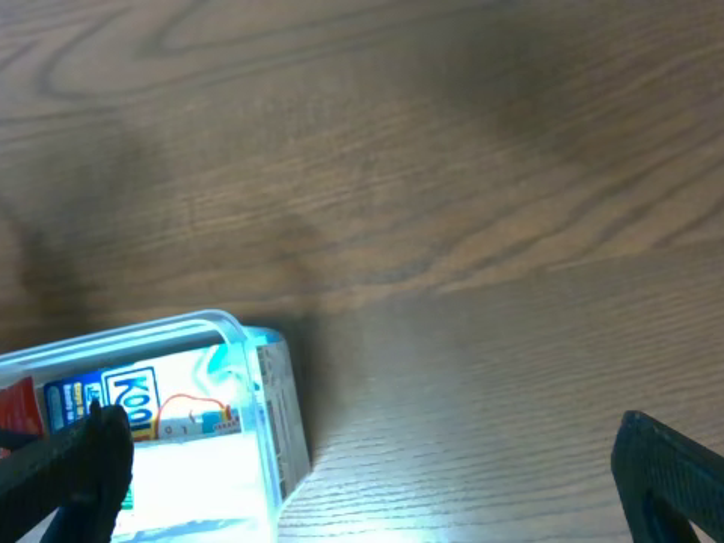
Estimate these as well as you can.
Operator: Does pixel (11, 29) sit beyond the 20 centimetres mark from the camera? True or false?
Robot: True.
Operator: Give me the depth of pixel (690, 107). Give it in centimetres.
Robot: 31
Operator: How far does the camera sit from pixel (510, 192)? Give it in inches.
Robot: 13
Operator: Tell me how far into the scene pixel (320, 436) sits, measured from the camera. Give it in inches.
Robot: 13
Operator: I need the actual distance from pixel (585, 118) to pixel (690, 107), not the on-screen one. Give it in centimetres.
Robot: 6
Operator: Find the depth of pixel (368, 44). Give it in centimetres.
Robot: 36
